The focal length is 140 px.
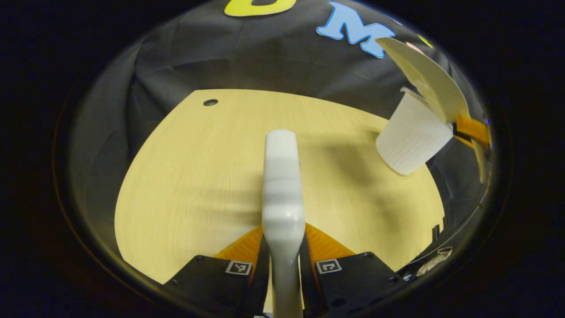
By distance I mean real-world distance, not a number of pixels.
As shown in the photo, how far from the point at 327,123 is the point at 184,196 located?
17.20 inches

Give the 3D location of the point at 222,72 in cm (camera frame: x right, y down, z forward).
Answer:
(-24.7, -41.8, 43.5)

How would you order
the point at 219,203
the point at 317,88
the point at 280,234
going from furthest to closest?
the point at 317,88
the point at 219,203
the point at 280,234

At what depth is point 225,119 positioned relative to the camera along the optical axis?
1.149 ft

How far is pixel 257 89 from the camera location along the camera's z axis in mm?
520

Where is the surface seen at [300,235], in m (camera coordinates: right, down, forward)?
(0.015, 0.069, 0.102)

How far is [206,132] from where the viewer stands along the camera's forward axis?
30.9 cm

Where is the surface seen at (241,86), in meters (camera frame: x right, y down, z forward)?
(-0.171, -0.361, 0.501)

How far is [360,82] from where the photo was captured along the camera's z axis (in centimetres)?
45.2

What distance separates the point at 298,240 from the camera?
99 millimetres

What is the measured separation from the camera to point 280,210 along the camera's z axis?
0.107 metres

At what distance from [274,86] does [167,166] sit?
505mm

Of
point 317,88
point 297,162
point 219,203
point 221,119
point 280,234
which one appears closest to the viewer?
point 280,234

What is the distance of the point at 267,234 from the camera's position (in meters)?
0.103

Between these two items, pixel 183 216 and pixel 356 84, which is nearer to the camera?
pixel 183 216

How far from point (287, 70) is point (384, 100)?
1.626ft

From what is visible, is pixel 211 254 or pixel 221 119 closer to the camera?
pixel 211 254

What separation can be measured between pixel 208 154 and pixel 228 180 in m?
0.084

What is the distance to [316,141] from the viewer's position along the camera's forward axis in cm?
34.7

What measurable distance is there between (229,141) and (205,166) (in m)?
0.087

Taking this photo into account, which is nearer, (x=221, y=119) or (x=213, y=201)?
(x=213, y=201)

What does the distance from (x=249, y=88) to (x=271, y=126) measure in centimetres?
31.6

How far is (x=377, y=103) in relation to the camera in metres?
0.527
